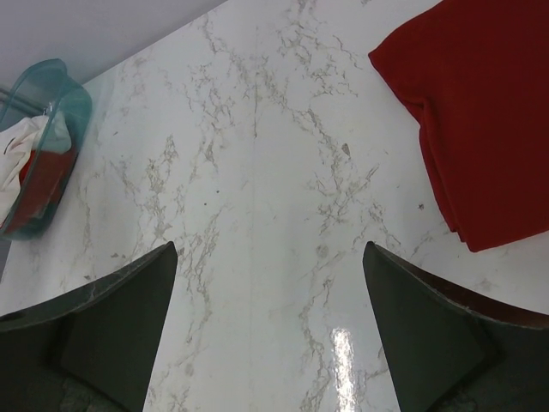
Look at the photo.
**Question:** please estimate depth for pixel (386, 59)
**Answer:** Approximately 12.0 in.

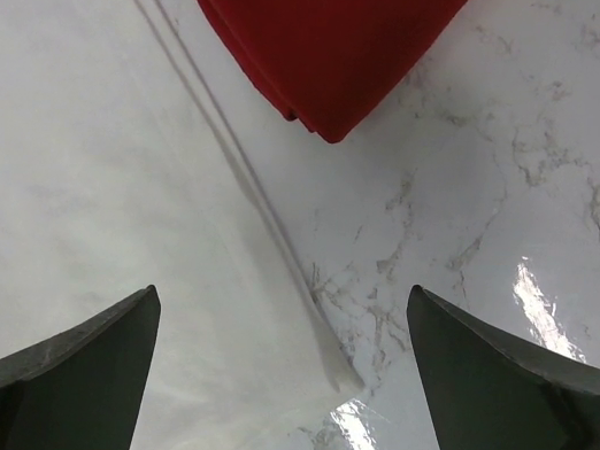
**Question:** please estimate depth for pixel (590, 325)
**Answer:** Approximately 6.3 in.

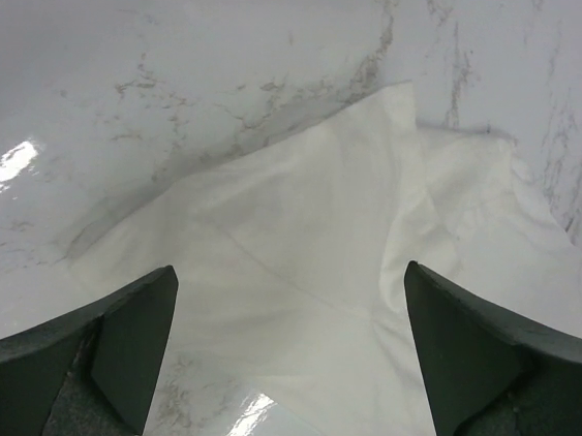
**Question:** please estimate depth for pixel (232, 410)
**Answer:** Approximately 11.3 in.

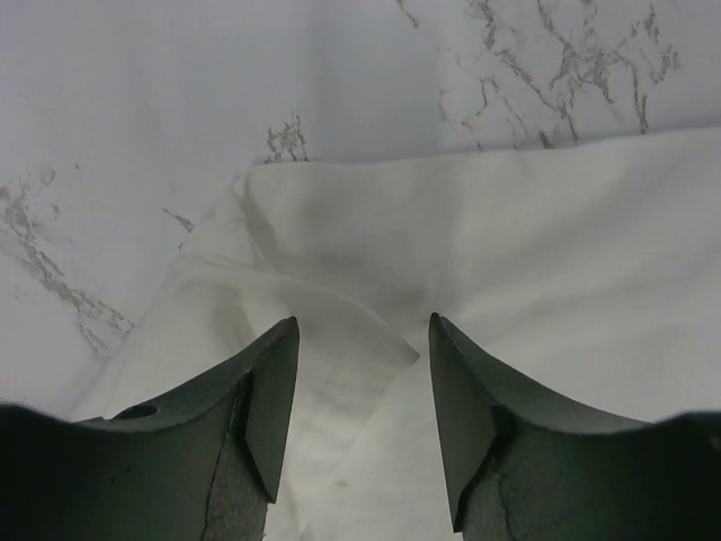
**Question:** please estimate depth for pixel (229, 387)
**Answer:** Approximately 3.4 in.

